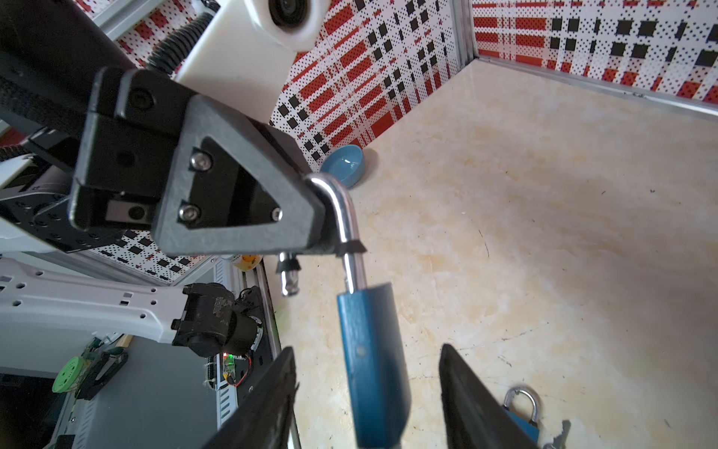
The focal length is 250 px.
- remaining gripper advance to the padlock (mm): 78
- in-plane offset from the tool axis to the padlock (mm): right: 175 and down: 203
